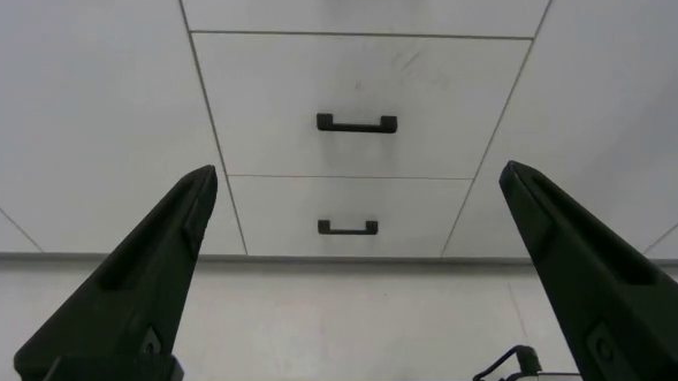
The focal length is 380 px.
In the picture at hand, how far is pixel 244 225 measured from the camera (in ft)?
2.043

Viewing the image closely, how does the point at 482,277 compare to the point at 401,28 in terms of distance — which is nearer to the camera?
the point at 401,28

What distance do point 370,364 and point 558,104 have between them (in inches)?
19.92

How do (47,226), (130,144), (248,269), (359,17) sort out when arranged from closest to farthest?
(359,17) < (130,144) < (47,226) < (248,269)

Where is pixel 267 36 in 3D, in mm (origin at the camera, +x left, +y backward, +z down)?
(74, -399, -159)

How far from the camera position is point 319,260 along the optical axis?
0.796 meters

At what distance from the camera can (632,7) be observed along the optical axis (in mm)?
380

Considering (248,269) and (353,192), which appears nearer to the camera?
(353,192)

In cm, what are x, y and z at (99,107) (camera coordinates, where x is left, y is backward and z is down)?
(29.0, -46.1, -10.0)

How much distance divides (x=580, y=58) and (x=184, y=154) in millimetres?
489

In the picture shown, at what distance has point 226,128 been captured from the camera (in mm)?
484

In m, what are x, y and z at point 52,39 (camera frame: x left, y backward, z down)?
(0.301, -0.401, -0.158)

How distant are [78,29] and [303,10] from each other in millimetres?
233

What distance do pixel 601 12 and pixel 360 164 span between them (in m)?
0.306

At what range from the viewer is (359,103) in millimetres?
458

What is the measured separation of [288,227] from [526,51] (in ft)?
1.361

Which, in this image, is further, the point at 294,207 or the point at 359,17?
the point at 294,207

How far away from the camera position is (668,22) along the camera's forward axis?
391 mm

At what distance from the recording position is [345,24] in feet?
1.285

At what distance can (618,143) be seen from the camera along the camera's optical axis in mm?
510

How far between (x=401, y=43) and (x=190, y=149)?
29.9 cm

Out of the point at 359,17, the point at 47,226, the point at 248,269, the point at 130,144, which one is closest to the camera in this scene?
the point at 359,17

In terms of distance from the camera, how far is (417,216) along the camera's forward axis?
2.018 feet
